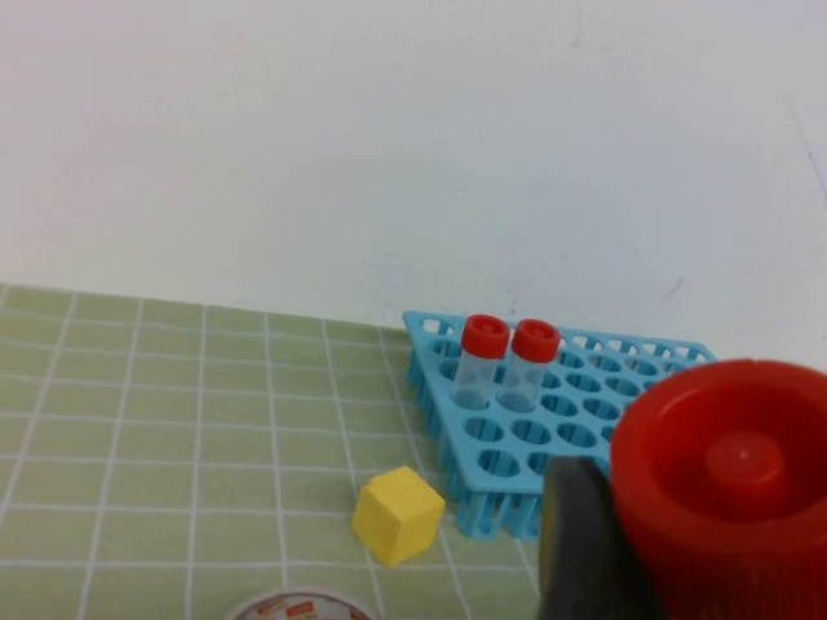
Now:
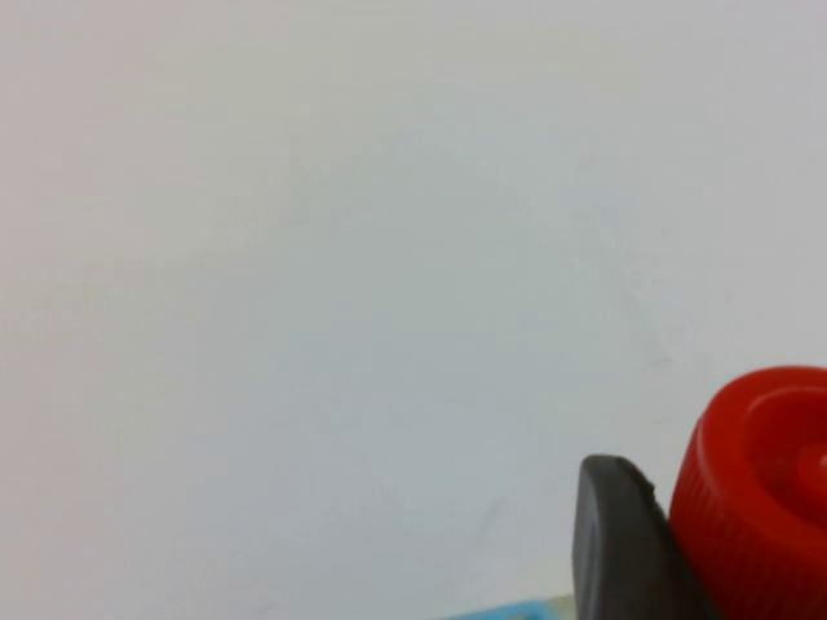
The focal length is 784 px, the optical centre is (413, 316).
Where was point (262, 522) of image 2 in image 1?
[536, 258]
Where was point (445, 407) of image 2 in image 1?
[680, 205]
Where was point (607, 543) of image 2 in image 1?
on the gripper
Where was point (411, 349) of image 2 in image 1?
[665, 154]
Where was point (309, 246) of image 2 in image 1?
[610, 62]
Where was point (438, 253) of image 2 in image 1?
[702, 82]
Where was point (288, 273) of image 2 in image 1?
[592, 79]
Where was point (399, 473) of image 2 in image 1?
[636, 248]
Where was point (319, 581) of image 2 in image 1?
[563, 312]
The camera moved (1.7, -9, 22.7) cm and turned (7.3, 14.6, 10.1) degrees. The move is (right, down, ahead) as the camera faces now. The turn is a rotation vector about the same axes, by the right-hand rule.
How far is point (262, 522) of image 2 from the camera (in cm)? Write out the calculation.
In image 1: (536, 258)
Lens distortion: small
With the camera's turn undone = (536, 258) rotated by (-7.3, -14.6, -10.1) degrees = (333, 355)
Disparity in y = 355 - 522 = -167 px
Pixels from centre = 355 - 316 = 39 px
Depth = (focal length * move down - pixels from centre * move ahead) / disparity = (784 * (-9) - 39 * 22.7) / (-167) = (-7056 - 885.3) / (-167) = -7941.3 / (-167) = 47.6 cm
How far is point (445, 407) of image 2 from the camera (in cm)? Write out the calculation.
In image 1: (680, 205)
Lens distortion: small
With the camera's turn undone = (680, 205) rotated by (-7.3, -14.6, -10.1) degrees = (456, 283)
Disparity in y = 283 - 407 = -124 px
Pixels from centre = 283 - 316 = -33 px
Depth = (focal length * move down - pixels from centre * move ahead) / disparity = (784 * (-9) - (-33) * 22.7) / (-124) = (-7056 - (-749.1)) / (-124) = -6306.9 / (-124) = 50.9 cm
